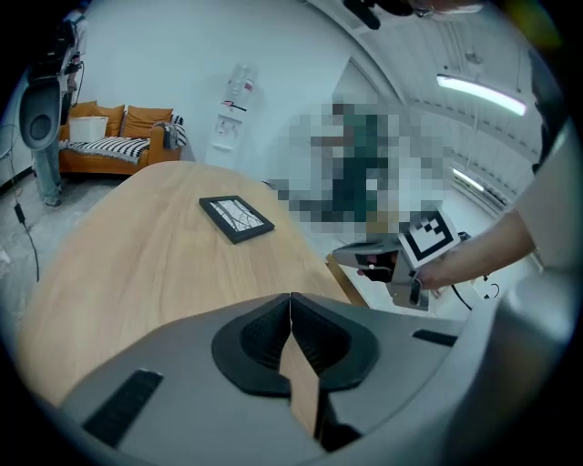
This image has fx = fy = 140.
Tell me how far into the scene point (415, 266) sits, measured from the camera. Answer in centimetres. Point (415, 266) sits about 12.6 centimetres away.
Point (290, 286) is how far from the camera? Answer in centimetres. It's about 21.6 centimetres away.
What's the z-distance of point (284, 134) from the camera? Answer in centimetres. Its depth is about 157.7 centimetres.
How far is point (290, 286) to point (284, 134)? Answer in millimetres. Around 1906 millimetres.
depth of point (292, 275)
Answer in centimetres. It's about 23.8 centimetres away.
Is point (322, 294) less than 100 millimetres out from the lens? no
